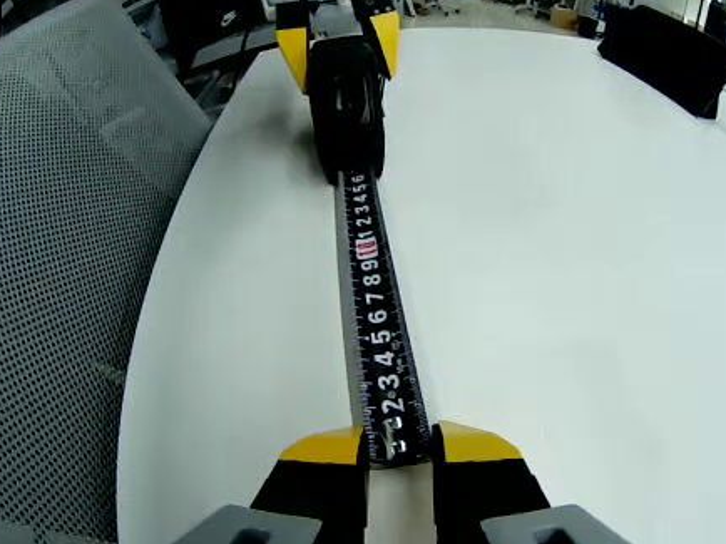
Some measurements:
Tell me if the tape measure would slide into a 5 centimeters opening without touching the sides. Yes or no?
Yes
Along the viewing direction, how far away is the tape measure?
I'd estimate 12.9 centimeters.
